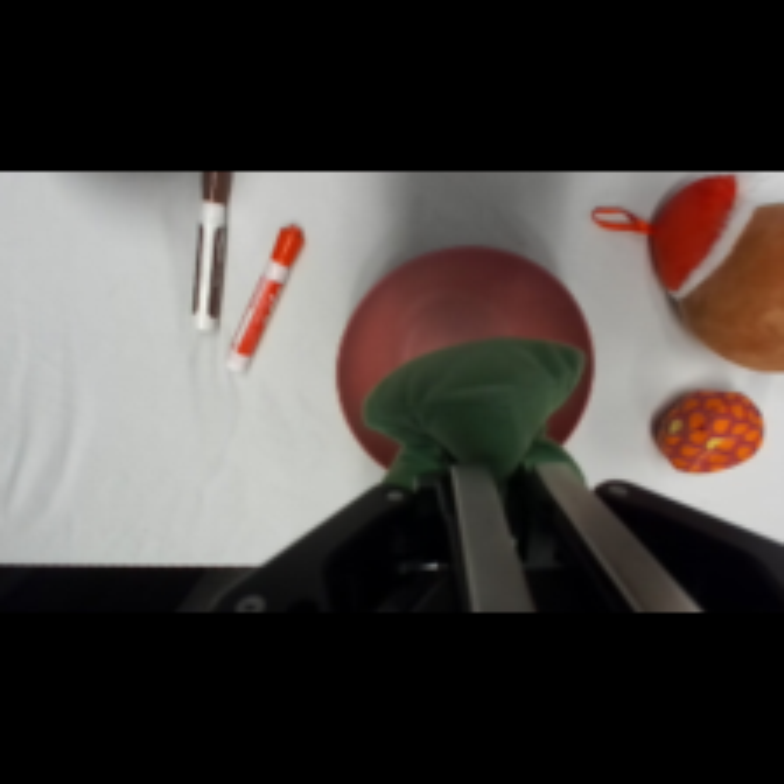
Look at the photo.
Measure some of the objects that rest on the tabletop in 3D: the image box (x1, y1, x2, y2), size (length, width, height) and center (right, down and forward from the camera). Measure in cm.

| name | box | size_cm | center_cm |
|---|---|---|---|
| orange patterned ball | [654, 392, 763, 472] | [6.5, 5.8, 4.3] | [24.3, 2.7, 33.3] |
| brown marker | [192, 172, 234, 332] | [11.6, 2.0, 1.6] | [-13.4, -10.4, 32.2] |

